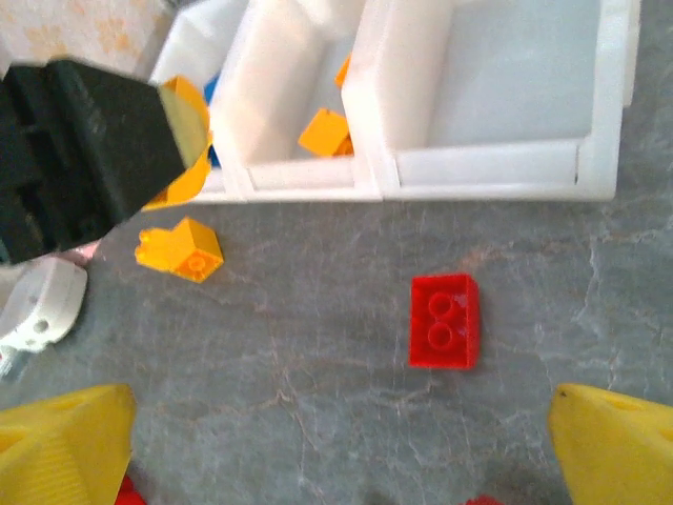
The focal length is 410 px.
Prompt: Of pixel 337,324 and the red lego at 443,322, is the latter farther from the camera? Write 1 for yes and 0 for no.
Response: 0

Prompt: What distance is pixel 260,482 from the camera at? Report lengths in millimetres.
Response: roughly 260 millimetres

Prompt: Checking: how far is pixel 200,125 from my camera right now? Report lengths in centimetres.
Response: roughly 19.2 centimetres

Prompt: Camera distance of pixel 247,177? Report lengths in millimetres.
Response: roughly 302 millimetres

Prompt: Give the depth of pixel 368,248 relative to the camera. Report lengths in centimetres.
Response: roughly 27.8 centimetres

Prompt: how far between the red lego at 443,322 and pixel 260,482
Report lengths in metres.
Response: roughly 0.159 metres

